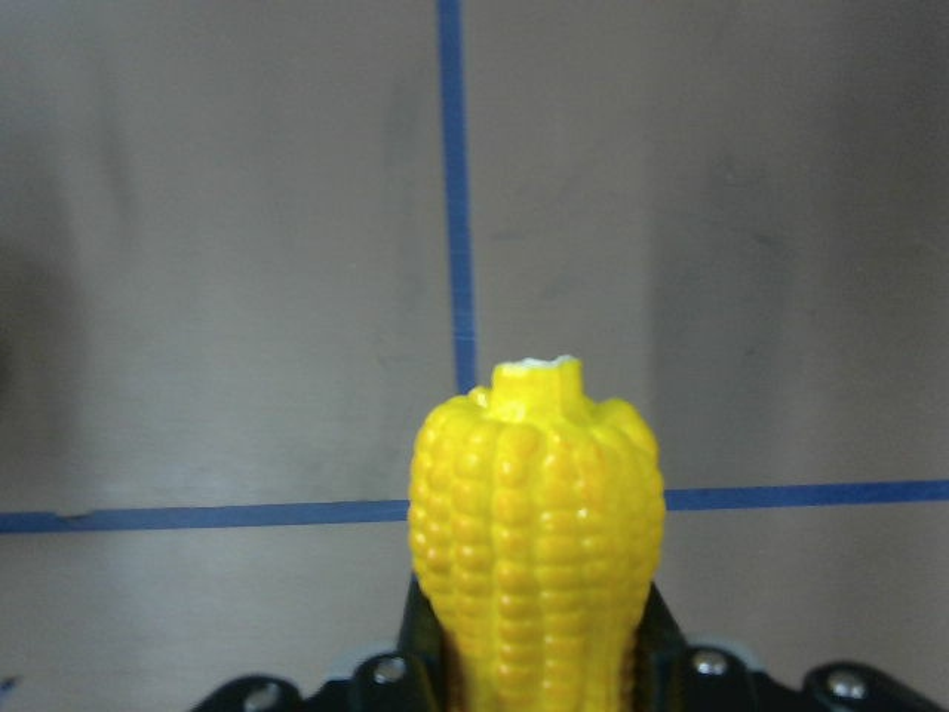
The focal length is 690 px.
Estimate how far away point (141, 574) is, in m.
0.31
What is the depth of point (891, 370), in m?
0.29
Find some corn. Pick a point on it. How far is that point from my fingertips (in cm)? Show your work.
Where the fingertips would meet: pixel (528, 606), depth ≈ 16.0 cm
Corn: pixel (539, 508), depth ≈ 11.3 cm
Forward = object depth - fingertip depth = 11.3 - 16.0 = -4.7 cm
Right of the fingertips ≈ -0.2 cm
Down from the fingertips ≈ -3.3 cm
Distance = √(forward² + right² + down²) = √((-4.7)² + (-0.2)² + (-3.3)²) = 5.7 cm
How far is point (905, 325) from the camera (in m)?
0.29
